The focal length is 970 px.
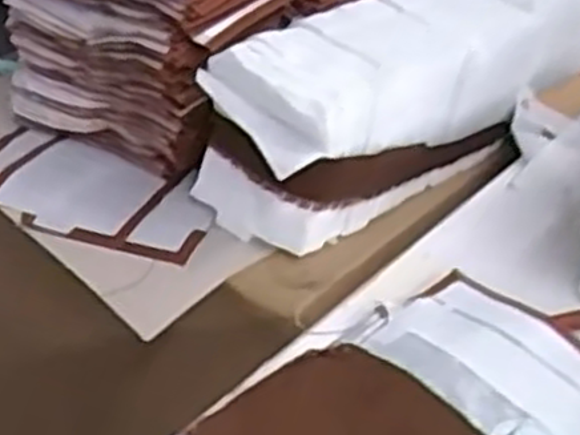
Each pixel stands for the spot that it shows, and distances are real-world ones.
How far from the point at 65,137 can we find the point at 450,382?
41.6 cm

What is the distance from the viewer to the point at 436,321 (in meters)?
0.577

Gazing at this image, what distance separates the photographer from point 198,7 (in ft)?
2.227

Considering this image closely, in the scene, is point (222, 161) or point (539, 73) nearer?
point (222, 161)

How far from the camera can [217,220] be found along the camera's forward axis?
0.706 m

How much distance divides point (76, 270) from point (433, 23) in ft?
1.033

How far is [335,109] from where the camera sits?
2.005ft

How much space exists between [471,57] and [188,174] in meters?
0.230

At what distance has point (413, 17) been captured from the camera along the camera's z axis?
713 millimetres

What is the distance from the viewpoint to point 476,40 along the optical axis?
0.688 m

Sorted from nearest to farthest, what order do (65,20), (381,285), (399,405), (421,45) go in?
(399,405) → (381,285) → (421,45) → (65,20)

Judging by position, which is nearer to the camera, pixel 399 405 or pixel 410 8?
pixel 399 405

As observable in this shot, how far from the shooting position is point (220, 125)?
70.5 cm

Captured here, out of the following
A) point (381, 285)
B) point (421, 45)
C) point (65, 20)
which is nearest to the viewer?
point (381, 285)

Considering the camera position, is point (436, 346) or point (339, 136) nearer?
point (436, 346)

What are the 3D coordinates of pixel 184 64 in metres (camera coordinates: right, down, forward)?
(-0.076, -0.110, 0.691)

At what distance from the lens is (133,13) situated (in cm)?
71.3

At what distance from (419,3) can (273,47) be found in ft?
0.449

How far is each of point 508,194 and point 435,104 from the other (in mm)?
95

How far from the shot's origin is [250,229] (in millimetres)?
688

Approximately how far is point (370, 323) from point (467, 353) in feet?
0.193

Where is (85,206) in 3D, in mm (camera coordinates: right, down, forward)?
(-152, -8, 718)

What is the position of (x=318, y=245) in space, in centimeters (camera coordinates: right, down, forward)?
(2.0, 1.9, 68.0)
